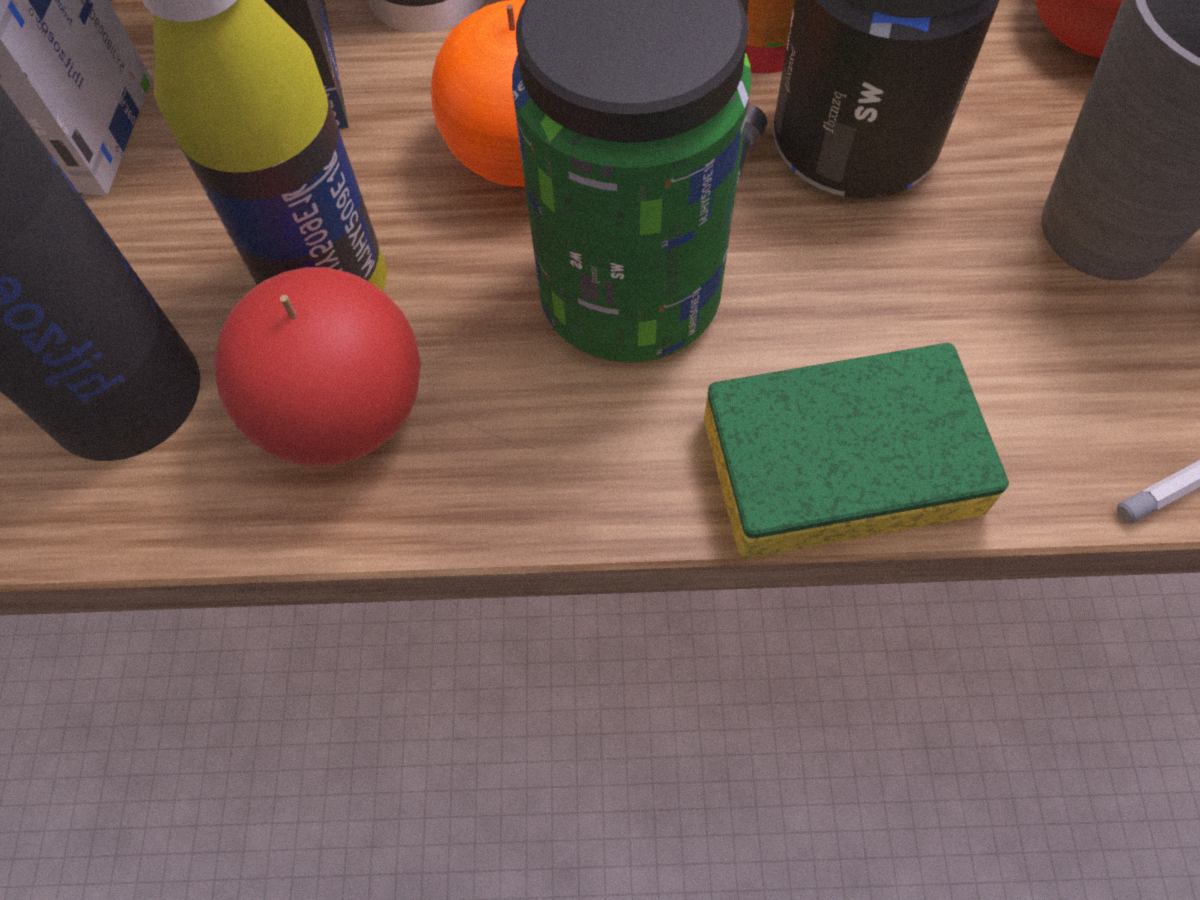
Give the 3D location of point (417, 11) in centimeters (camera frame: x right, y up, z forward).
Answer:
(-8.4, 20.2, 47.0)

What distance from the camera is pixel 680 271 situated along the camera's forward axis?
345 millimetres

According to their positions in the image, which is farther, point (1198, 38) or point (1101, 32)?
point (1101, 32)

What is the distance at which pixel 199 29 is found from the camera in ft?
0.95

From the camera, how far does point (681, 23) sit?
29.2cm

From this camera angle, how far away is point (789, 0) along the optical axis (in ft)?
1.41

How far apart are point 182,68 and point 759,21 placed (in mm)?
248

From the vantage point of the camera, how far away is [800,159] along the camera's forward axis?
42.1cm

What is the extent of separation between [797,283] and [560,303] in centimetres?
10.2

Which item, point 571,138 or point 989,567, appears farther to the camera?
point 989,567

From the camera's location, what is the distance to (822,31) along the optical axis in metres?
0.36

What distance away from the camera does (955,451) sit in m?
0.35

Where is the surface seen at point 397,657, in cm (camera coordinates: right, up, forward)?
(-19.7, -20.2, 99.3)

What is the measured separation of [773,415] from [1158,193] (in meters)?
0.16

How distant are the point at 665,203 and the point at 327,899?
2.612 feet

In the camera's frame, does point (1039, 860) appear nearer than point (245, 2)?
No

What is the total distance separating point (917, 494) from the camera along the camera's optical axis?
0.34 m
